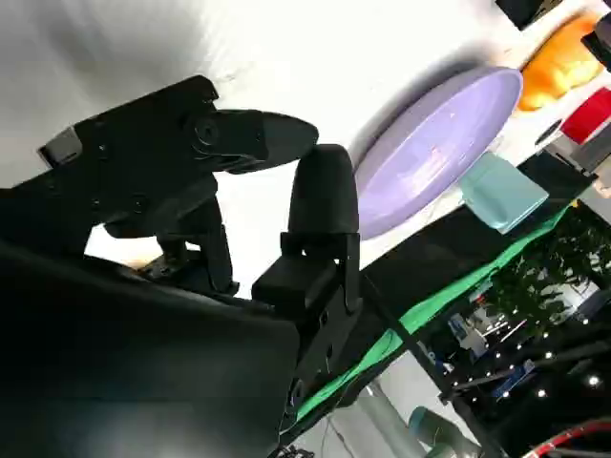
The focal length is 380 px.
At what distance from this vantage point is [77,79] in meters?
0.126

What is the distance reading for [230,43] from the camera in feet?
0.489

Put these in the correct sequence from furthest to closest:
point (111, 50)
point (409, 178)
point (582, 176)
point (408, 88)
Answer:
point (582, 176) > point (409, 178) > point (408, 88) > point (111, 50)

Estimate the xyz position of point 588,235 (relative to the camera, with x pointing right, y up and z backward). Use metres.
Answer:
(3.075, -0.029, -4.030)

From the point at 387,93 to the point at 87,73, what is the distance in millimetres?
176

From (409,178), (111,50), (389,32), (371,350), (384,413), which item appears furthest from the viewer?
(384,413)

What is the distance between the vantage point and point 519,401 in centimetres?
486.2

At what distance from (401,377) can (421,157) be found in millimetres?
1538

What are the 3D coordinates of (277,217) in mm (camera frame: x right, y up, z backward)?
(-22, 12, -284)

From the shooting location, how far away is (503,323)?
4741mm

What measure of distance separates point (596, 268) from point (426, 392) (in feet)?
11.855

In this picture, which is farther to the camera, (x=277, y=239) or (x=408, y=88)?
(x=277, y=239)

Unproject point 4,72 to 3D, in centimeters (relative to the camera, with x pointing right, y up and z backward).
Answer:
(-9.2, 4.9, -11.3)

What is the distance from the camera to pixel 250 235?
280mm

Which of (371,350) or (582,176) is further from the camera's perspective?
(582,176)

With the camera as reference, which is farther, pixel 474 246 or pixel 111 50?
pixel 474 246

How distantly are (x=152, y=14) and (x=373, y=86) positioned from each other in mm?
140

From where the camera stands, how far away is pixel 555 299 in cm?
432.6

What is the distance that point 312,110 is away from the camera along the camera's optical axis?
0.693 feet

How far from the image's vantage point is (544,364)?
188.69 inches

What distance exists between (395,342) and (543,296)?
4.204m

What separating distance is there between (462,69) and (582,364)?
564.5 centimetres

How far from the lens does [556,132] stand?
0.707 metres
